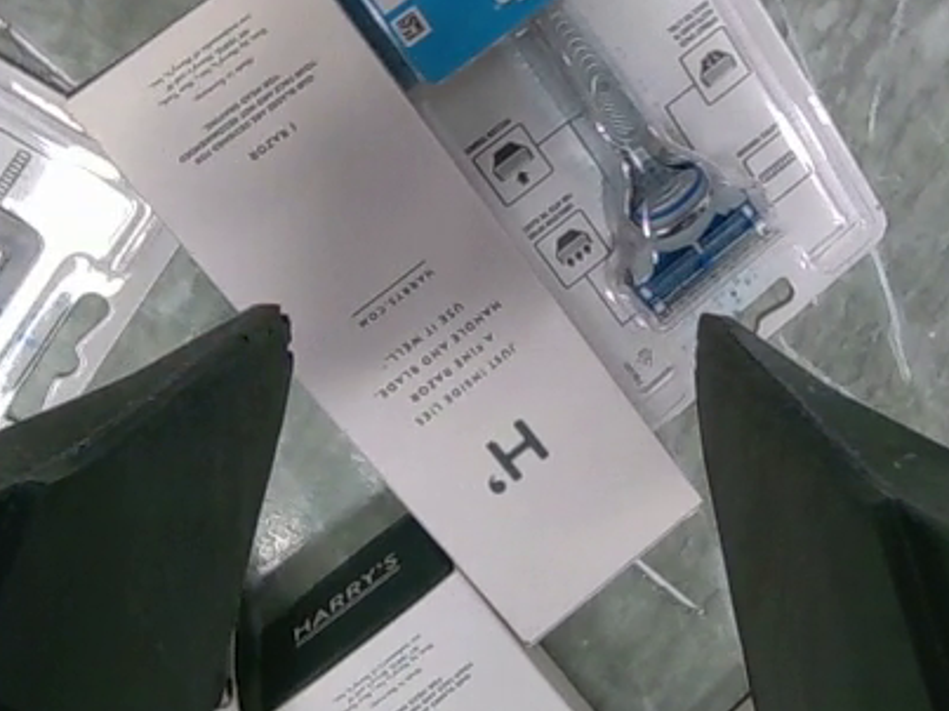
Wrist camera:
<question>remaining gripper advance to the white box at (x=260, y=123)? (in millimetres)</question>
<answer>55</answer>
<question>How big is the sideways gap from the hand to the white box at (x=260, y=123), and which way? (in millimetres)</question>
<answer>50 left</answer>
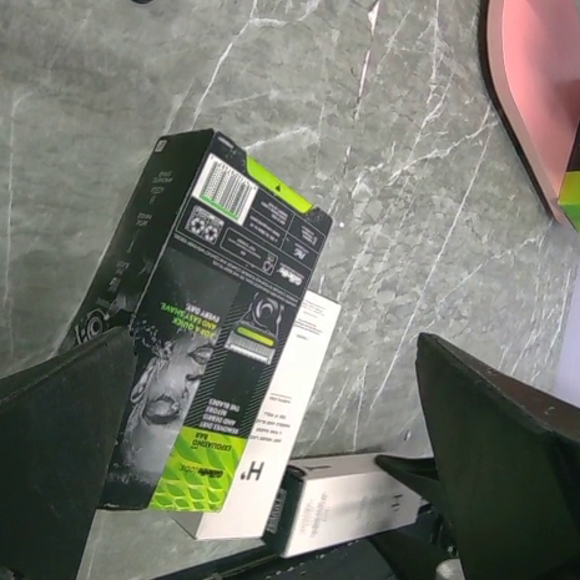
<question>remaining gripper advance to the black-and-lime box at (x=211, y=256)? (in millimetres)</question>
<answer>80</answer>
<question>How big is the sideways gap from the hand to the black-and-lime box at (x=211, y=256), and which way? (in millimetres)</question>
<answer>35 left</answer>
